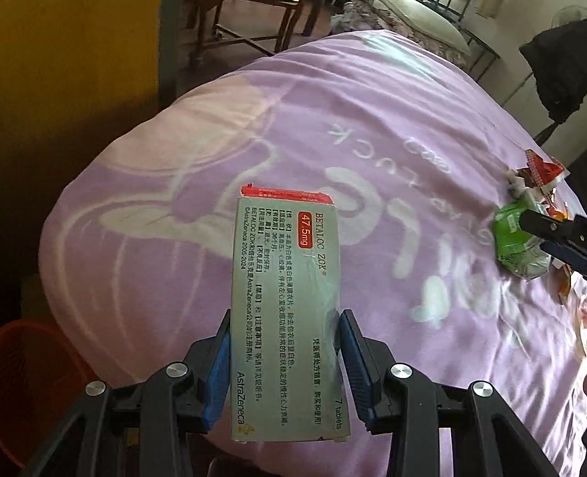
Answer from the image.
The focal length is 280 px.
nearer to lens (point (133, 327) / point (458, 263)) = Point (133, 327)
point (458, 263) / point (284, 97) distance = 21.4 centimeters
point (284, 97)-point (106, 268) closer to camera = Point (106, 268)
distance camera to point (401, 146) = 25.0 centimeters
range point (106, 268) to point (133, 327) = 3.8 centimeters
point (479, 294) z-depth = 19.7 centimeters
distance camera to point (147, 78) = 22.9 centimeters
